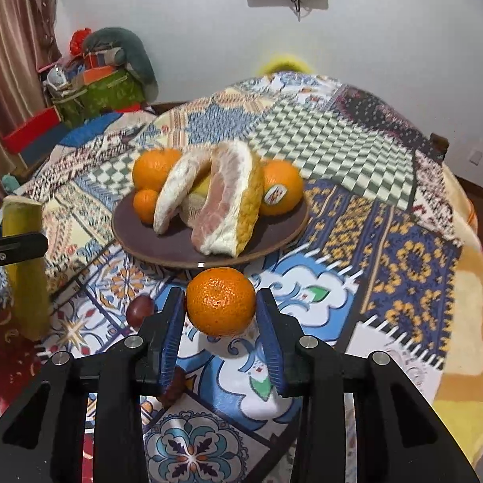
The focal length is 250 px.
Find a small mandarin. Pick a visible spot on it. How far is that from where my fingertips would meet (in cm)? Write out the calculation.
Where the fingertips would meet: pixel (219, 304), depth ≈ 12.9 cm
Small mandarin: pixel (221, 301), depth ≈ 10.9 cm
Forward = object depth − fingertip depth = 10.9 − 12.9 = -2.0 cm
Right of the fingertips ≈ 0.1 cm
Down from the fingertips ≈ -0.7 cm
Total distance = √(forward² + right² + down²) = √((-2.0)² + 0.1² + (-0.7)²) = 2.1 cm
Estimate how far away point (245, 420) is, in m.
0.112
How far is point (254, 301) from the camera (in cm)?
11.6
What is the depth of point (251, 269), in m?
0.186
